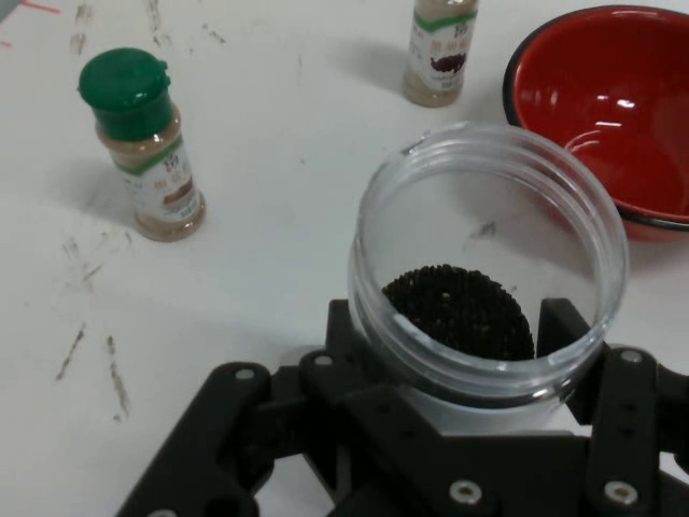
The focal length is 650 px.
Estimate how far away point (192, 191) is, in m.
0.339
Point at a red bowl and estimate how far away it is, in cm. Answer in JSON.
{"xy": [596, 81], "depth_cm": 38.7}
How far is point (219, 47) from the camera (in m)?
0.440
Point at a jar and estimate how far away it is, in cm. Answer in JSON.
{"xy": [123, 83], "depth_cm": 27.7}
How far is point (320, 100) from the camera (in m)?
0.413
